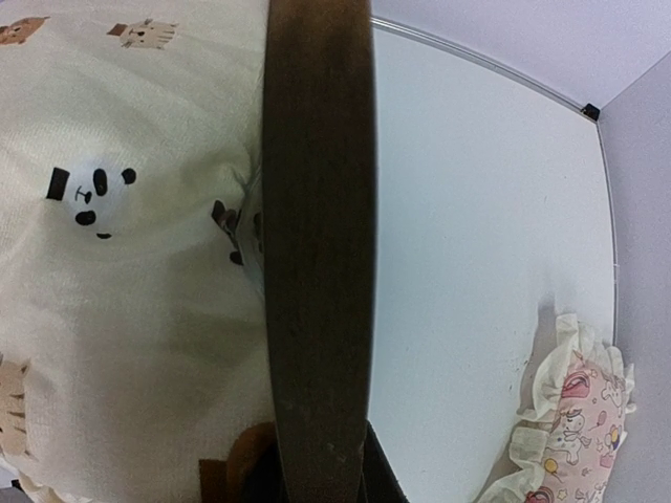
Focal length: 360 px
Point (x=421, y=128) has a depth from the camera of 15.8 inches.
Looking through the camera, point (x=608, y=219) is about 16.5 inches away.
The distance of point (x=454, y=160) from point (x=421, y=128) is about 2.1 inches.
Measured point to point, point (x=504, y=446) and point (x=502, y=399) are 2.1 inches apart.
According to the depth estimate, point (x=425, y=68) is 17.0 inches from the camera.
